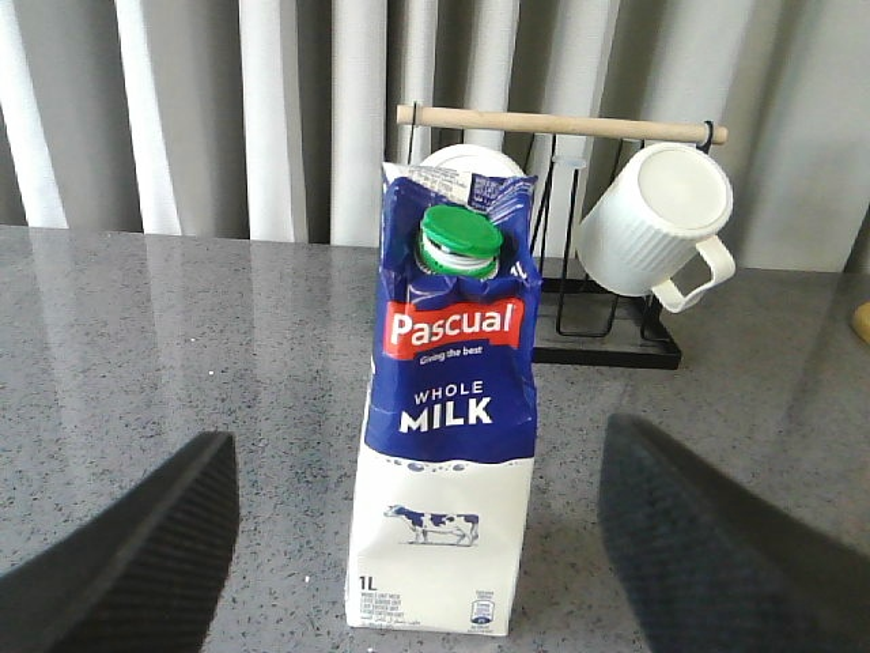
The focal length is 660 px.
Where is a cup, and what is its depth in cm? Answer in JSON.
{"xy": [659, 216], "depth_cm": 43.8}
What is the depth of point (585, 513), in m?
0.382
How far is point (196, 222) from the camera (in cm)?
68.2
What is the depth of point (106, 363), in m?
0.479
